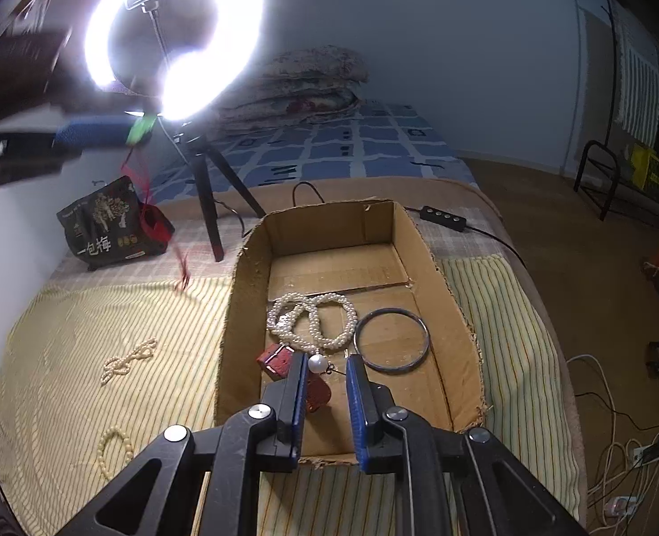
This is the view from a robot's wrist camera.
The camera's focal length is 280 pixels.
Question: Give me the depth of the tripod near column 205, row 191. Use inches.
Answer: 13.7in

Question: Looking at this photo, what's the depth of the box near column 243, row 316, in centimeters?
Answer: 23.3cm

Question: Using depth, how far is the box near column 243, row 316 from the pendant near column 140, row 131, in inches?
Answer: 6.8in

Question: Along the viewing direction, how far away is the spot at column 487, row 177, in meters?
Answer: 1.251m

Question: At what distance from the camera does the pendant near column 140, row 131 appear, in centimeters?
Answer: 10.7cm

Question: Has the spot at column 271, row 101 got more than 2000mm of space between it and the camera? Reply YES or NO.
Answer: NO

